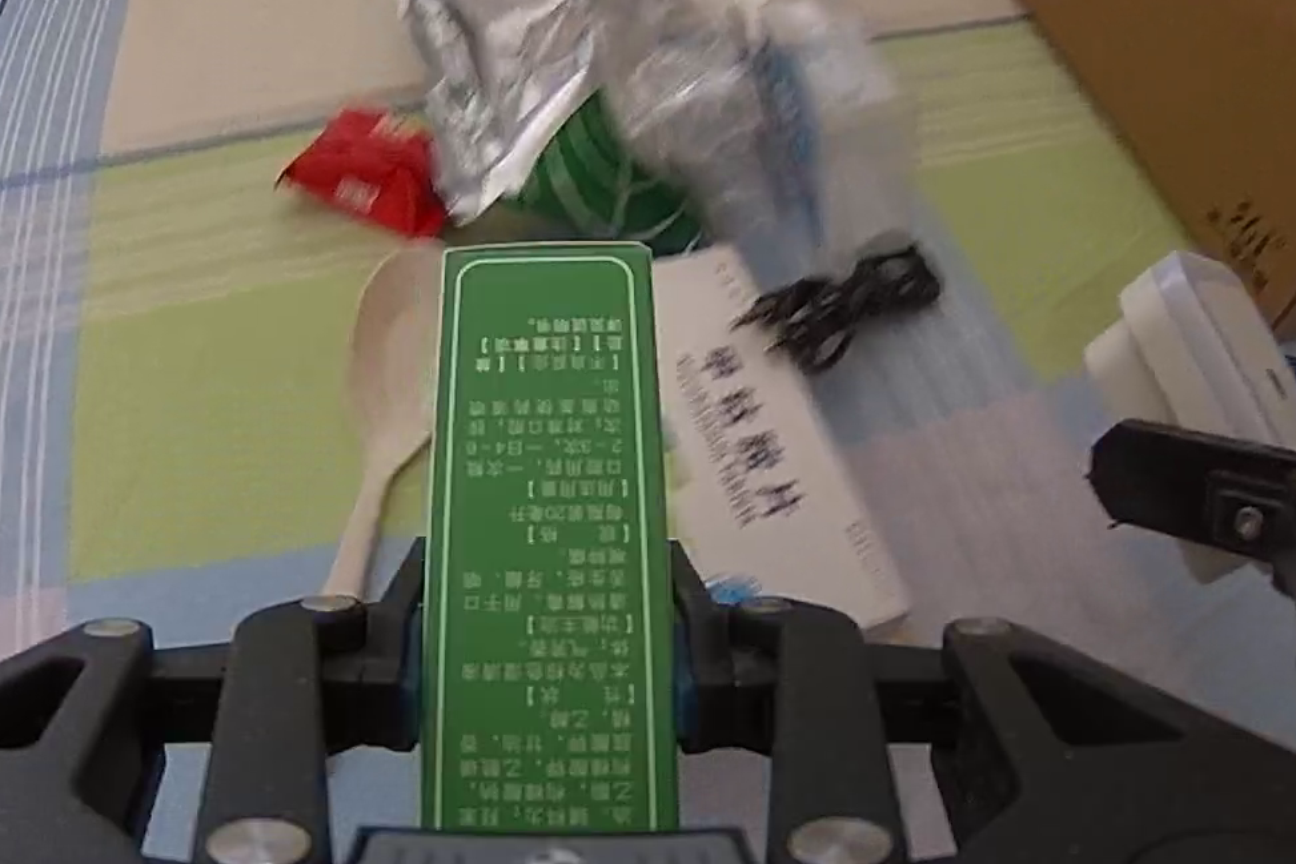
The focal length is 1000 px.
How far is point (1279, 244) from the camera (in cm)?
26.7
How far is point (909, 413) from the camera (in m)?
0.28
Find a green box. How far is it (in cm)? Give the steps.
Location: (552, 599)
Opposite edges: (429, 538), (665, 538)
Size in pixels = 665 - 429 = 236 px
True size ≈ 2.8 cm
Depth = focal length · true size / size in pixels = 1000 · 2.8 / 236 = 11.9 cm
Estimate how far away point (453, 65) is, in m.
0.34
